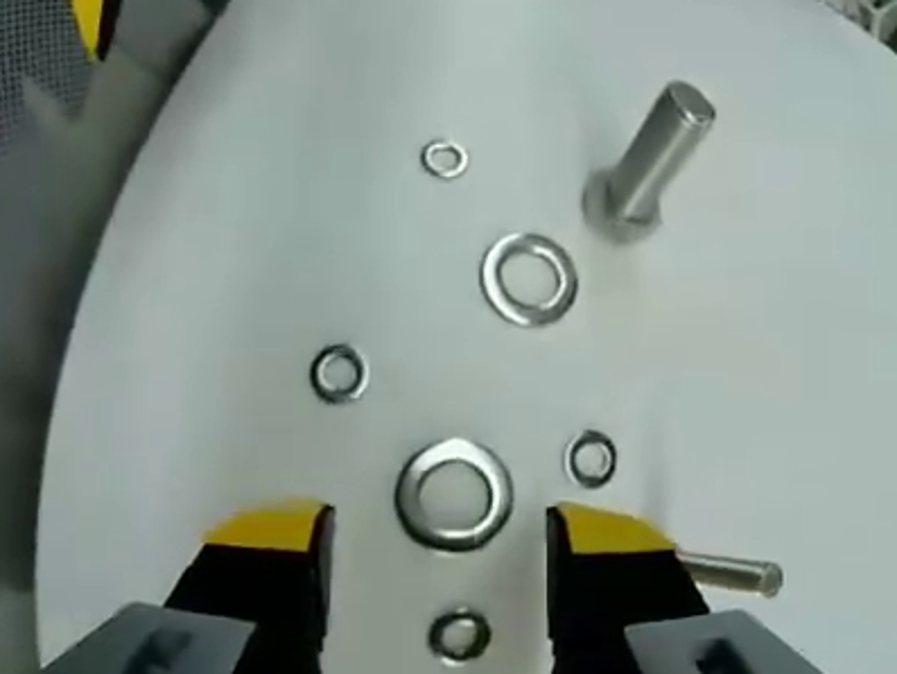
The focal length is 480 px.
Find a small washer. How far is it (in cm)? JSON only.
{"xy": [335, 392], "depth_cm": 14.8}
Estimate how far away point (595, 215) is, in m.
0.18
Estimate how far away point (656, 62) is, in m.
0.23
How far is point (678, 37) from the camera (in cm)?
24.3
